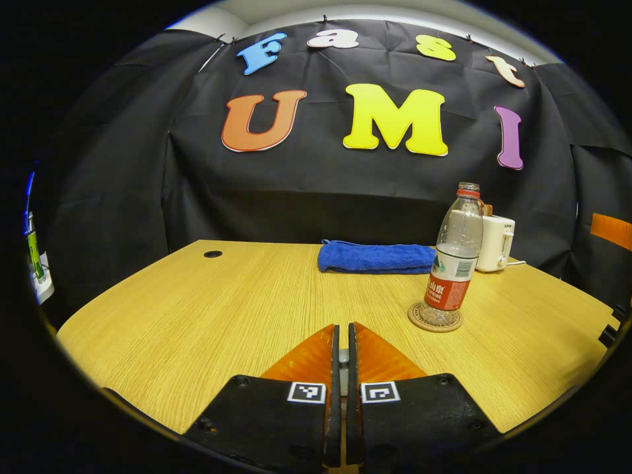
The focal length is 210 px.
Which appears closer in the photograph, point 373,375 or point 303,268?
point 373,375

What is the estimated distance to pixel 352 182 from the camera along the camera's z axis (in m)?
0.60

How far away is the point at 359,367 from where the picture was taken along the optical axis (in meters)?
0.09

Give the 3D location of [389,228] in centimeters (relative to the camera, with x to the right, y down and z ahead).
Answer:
(22.9, -3.2, 63.0)

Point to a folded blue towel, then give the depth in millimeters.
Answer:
(375, 256), 482 millimeters

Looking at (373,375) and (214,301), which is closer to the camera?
(373,375)

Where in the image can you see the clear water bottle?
[453,256]

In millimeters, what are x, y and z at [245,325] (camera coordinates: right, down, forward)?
(-103, 138, 259)

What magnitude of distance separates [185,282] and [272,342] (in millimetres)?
260

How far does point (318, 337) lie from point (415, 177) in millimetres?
609

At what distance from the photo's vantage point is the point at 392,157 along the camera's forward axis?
22.57 inches

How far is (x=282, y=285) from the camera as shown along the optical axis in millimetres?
392

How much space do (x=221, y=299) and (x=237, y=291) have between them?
0.04 metres

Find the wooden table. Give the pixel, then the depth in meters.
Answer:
(203, 309), 0.283 meters

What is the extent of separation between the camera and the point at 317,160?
61.0cm

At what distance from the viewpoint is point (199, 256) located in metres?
0.53

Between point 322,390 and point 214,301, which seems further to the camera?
point 214,301

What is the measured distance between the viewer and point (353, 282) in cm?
41.2

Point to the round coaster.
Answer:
(435, 328)

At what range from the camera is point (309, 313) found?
0.987 feet

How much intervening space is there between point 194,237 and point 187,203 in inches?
6.04
